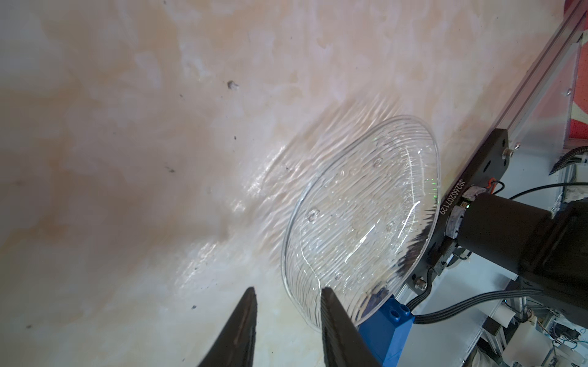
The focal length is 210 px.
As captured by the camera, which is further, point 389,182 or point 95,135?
point 389,182

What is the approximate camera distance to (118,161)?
0.268 feet

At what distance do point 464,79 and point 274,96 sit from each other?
182 mm

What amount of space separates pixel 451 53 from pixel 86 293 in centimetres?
26.5

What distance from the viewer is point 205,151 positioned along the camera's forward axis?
0.096 metres

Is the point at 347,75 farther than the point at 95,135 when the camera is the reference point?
Yes

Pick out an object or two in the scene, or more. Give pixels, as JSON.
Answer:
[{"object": "clear plate", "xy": [359, 222]}]

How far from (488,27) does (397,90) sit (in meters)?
0.117

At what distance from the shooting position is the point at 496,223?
19.7 centimetres

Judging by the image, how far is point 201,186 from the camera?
0.326ft

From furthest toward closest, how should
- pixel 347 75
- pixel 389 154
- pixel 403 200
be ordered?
1. pixel 403 200
2. pixel 389 154
3. pixel 347 75

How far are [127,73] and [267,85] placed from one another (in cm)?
5.5

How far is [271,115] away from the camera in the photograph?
106mm

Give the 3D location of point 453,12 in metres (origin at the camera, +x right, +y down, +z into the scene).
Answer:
(0.118, -0.114, 0.149)

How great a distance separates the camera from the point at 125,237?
0.090 metres

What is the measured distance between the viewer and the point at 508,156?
0.249 metres

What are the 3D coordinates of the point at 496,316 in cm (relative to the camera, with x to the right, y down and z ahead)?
(52.3, 32.3, 52.1)

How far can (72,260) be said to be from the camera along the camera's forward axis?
0.275ft
